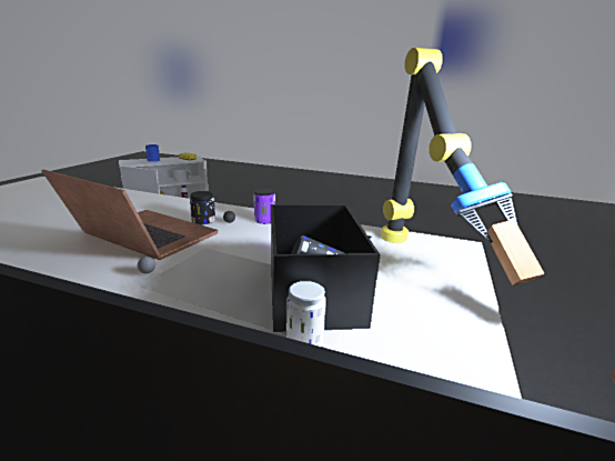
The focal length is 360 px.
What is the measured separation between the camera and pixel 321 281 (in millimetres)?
689

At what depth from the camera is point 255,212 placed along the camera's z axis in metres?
1.266

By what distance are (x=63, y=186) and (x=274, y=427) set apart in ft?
3.076

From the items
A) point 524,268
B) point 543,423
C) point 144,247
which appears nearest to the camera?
point 543,423

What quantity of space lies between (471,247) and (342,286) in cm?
64.6

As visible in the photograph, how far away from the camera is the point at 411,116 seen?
102.5 centimetres

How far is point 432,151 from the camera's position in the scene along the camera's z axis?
911 millimetres

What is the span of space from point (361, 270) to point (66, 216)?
3.692 feet

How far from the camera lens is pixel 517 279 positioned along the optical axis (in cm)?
74.1

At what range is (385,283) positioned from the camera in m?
0.920

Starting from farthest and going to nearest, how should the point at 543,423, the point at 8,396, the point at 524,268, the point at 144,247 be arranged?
1. the point at 144,247
2. the point at 524,268
3. the point at 8,396
4. the point at 543,423

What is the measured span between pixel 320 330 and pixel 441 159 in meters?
0.514

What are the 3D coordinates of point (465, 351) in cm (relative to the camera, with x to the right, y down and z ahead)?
(30.2, 23.2, 69.3)

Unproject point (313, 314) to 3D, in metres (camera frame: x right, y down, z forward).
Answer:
(0.011, 0.148, 0.634)

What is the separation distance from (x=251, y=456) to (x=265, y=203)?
0.900 m

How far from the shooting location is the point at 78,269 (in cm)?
92.4

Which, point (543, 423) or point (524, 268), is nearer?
point (543, 423)

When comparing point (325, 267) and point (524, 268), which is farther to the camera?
point (524, 268)

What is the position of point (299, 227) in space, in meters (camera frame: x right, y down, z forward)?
(-0.022, -0.008, 0.959)

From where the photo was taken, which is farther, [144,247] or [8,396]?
[144,247]

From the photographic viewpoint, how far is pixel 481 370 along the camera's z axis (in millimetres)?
647

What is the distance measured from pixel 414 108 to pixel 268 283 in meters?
0.623

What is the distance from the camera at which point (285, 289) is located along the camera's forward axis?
0.687 metres
